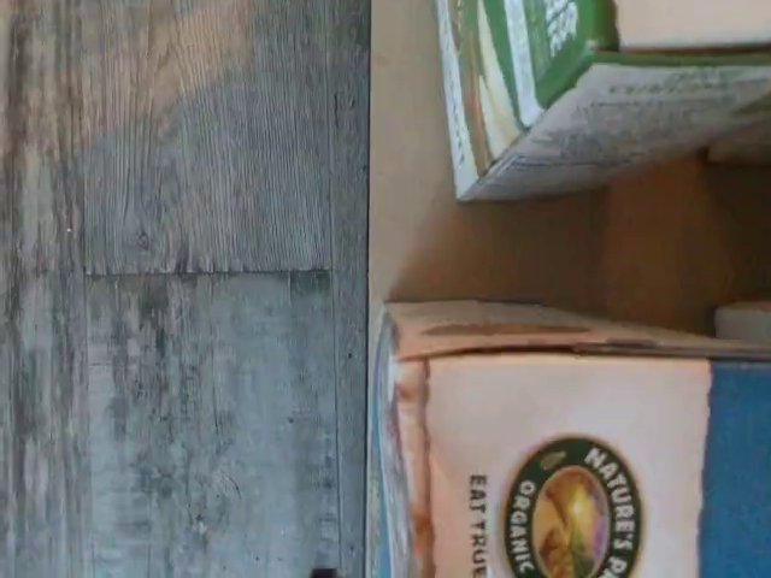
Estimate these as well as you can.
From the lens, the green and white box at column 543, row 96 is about 13.3 cm away.
